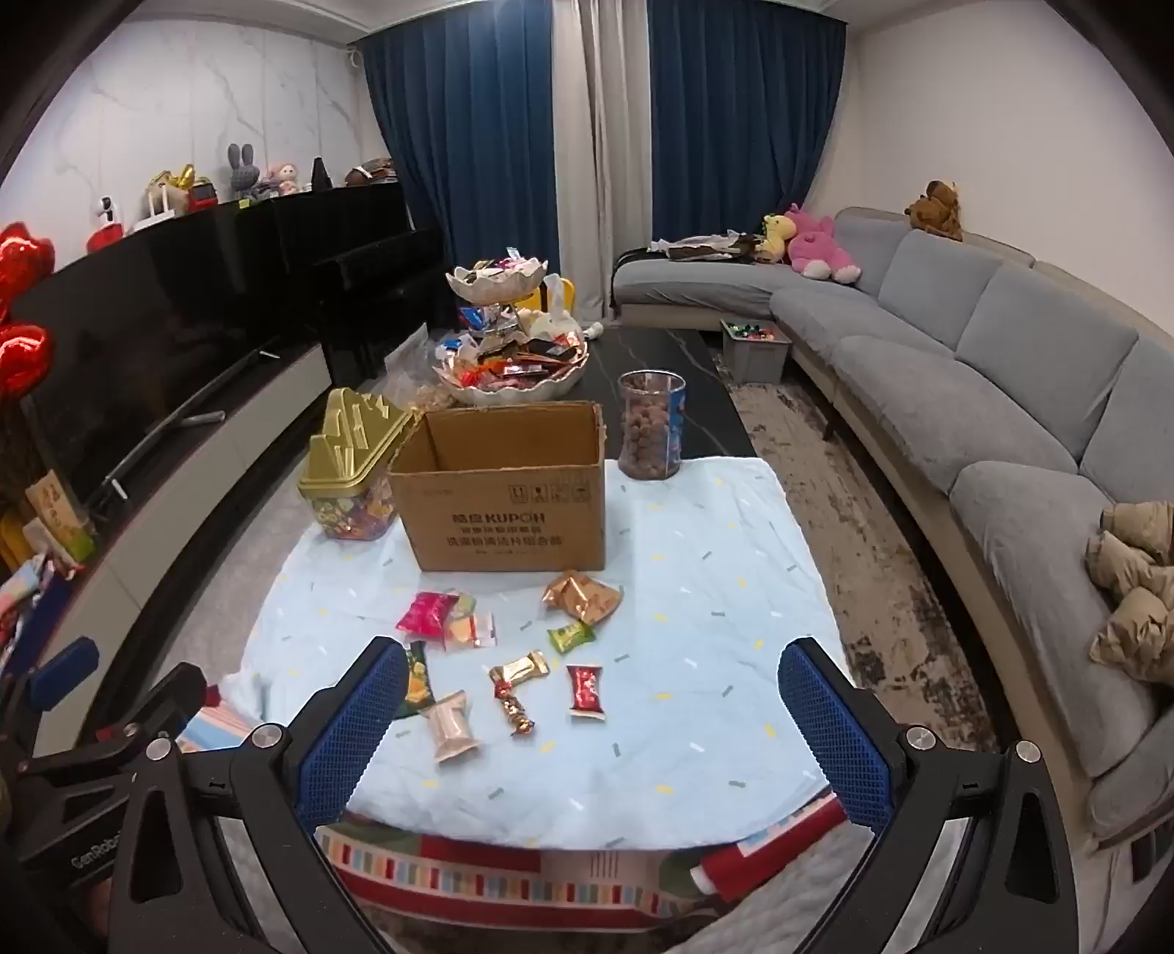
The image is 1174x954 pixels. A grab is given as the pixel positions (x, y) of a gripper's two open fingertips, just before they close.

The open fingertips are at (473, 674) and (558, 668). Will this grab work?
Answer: Yes

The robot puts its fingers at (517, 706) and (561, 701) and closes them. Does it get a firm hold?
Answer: No

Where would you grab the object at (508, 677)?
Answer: [[483, 672], [542, 729]]

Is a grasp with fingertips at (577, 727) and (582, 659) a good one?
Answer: Yes

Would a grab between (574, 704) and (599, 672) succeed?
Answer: No

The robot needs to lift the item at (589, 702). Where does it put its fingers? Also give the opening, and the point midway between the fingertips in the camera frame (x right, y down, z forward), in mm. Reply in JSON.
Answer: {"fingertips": [[565, 697], [610, 693]], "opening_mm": 43, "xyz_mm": [-6, 183, 410]}

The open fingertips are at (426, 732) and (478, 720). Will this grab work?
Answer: Yes

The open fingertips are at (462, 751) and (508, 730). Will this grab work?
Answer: No

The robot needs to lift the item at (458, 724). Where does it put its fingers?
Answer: [[428, 738], [478, 722]]

